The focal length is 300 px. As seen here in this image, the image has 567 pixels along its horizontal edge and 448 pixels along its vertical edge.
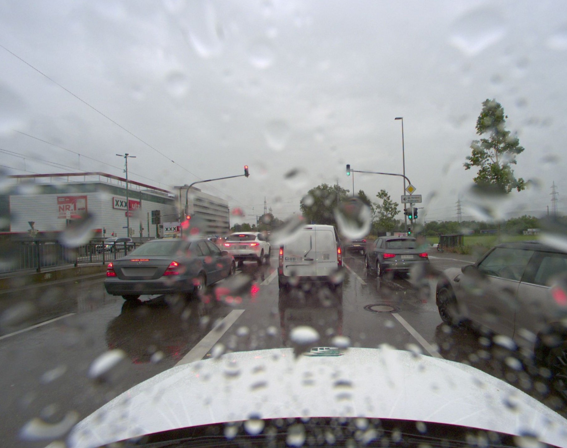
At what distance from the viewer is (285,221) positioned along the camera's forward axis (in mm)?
7874

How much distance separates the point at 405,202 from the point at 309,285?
17220 millimetres

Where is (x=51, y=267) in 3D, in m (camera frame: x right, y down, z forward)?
(-7.48, 1.42, 10.78)

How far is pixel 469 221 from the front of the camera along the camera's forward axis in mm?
20348

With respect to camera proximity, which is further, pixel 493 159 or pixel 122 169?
pixel 122 169

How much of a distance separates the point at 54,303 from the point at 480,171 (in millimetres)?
19933

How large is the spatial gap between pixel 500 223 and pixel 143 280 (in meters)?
17.0

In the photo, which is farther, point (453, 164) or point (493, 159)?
point (453, 164)

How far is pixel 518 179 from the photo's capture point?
14.5m

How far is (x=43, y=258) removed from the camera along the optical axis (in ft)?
33.8

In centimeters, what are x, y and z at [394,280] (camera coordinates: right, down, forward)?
(357, 177, 932)

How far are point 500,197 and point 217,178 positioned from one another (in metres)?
18.8

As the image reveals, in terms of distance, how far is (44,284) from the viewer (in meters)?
9.78

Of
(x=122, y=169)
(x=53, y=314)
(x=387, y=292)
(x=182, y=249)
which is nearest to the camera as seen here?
(x=182, y=249)

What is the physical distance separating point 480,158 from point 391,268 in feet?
37.3

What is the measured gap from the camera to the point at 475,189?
798 inches

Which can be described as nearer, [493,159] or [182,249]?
[182,249]

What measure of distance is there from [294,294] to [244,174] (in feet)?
56.1

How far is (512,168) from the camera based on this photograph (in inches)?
587

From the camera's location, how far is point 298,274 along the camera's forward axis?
769 cm

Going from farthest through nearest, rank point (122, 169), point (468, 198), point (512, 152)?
1. point (122, 169)
2. point (468, 198)
3. point (512, 152)

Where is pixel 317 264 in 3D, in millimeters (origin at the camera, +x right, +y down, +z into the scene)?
(896, 1023, 7646)

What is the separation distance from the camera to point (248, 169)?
23507 millimetres
